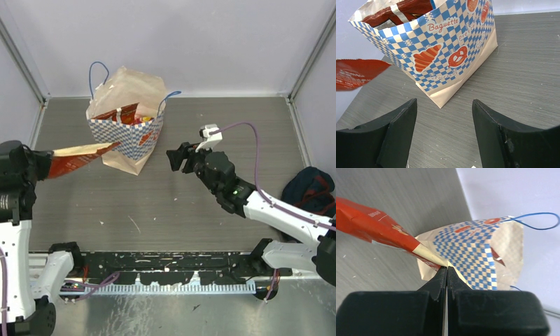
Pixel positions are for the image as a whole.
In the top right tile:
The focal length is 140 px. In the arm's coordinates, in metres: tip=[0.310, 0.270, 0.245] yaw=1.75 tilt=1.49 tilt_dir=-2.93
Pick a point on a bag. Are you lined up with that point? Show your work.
Bag: pixel (441, 52)
Spot straight below the gripper: (482, 143)
Error right in the picture ≈ -0.023 m
Error up in the picture ≈ 0.127 m
Picture right, in the arm's axes = (cos(yaw), sin(yaw)) = (cos(1.75), sin(1.75)) = (-0.178, 0.984)
Picture up, in the arm's axes = (-sin(yaw), cos(yaw)) = (-0.984, -0.178)
Move = error right × picture right + error up × picture up = -0.023 × (-0.178, 0.984) + 0.127 × (-0.984, -0.178) = (-0.121, -0.045) m
New position = tip + move = (0.310, 0.270) + (-0.121, -0.045) = (0.189, 0.225) m
Distance to move = √((-0.121)² + (-0.045)²) = 0.129 m
Lined up (within 0.02 m)? 0.129 ≥ 0.02, so no
